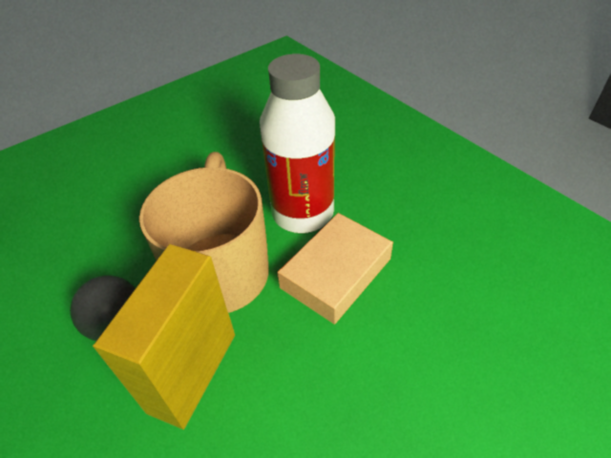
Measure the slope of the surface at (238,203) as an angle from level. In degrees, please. ~89 deg
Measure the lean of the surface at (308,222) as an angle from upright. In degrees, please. ~0 deg
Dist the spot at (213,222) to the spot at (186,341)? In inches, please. ~5 inches
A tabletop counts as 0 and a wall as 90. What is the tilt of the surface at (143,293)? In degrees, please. ~0 deg
